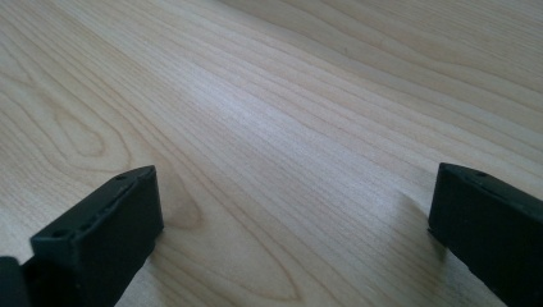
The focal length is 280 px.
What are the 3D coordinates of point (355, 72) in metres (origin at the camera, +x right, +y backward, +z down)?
(0.039, -0.130, -0.038)

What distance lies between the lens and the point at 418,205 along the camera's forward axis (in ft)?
0.335

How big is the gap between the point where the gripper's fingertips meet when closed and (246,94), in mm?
40

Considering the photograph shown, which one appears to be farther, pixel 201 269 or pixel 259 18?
pixel 259 18

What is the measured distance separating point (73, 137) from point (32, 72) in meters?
0.045

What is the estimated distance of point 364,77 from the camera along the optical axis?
5.07 inches

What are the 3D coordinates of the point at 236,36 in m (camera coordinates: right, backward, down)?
(-0.017, -0.140, -0.059)

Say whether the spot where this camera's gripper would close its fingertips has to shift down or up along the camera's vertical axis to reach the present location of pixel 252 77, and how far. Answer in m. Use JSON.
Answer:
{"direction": "up", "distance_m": 0.042}

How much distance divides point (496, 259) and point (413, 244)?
32 millimetres

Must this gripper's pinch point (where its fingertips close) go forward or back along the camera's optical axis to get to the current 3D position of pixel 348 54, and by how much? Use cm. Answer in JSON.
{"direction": "forward", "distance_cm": 2.3}

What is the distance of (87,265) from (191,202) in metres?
0.050

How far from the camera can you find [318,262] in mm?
94

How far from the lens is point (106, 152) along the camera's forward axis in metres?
0.111

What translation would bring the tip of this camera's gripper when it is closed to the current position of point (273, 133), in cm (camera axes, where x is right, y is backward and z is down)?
(-0.8, -0.3, -1.5)

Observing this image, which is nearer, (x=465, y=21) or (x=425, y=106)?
(x=425, y=106)

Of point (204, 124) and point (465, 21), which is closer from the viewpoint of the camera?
point (204, 124)

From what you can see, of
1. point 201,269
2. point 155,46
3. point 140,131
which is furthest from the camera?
point 155,46

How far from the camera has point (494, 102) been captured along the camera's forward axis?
12.3 cm

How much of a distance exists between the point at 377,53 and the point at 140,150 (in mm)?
118

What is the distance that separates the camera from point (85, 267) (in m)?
0.053

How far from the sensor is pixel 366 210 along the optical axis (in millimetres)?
101

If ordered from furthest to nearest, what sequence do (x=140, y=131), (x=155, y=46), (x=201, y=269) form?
(x=155, y=46)
(x=140, y=131)
(x=201, y=269)

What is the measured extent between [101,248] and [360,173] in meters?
0.087

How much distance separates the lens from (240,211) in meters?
0.101

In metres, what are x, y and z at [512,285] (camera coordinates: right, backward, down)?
(0.053, -0.061, 0.029)

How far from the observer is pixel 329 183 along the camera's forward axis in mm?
106

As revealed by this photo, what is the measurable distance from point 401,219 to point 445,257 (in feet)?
0.059
